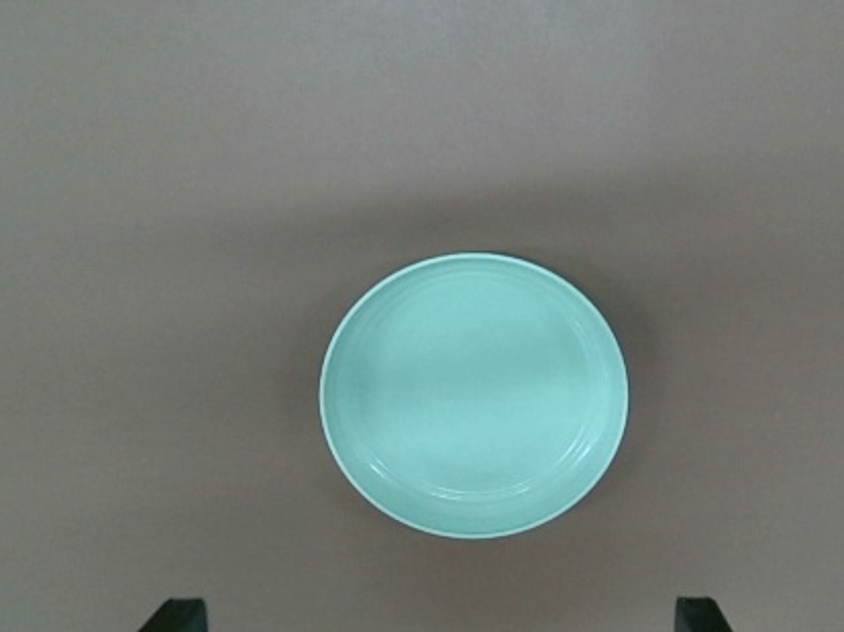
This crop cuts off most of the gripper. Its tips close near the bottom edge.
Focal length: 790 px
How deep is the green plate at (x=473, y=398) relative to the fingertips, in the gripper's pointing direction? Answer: Only counting the approach direction, the green plate at (x=473, y=398) is forward of the fingertip plane by 0.361 m.
